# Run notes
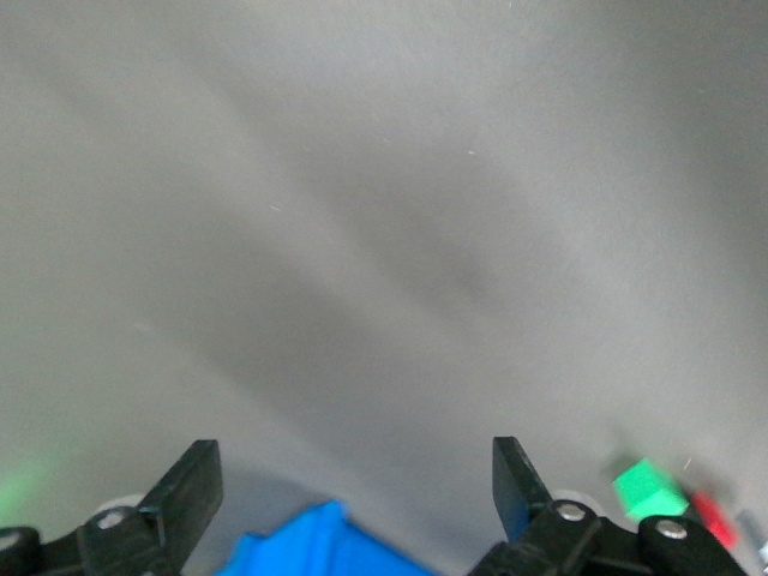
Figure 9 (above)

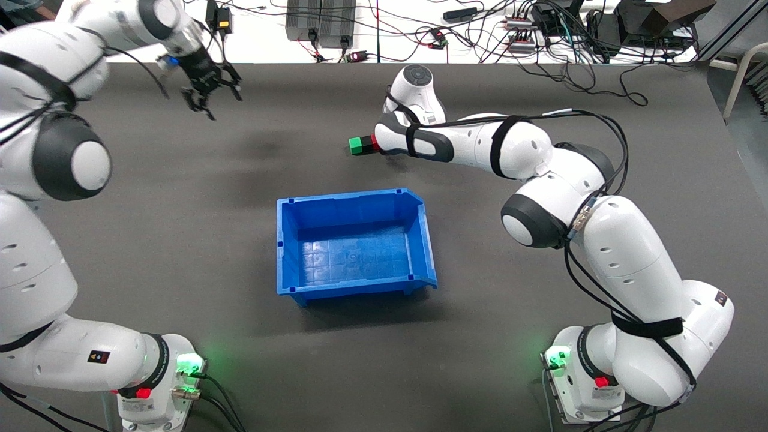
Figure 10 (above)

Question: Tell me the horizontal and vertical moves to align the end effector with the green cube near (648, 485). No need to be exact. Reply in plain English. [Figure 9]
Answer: For the TCP to aim directly at the green cube near (648, 485), the required in-plane correction is 0.24 m to the right and 0.12 m down.

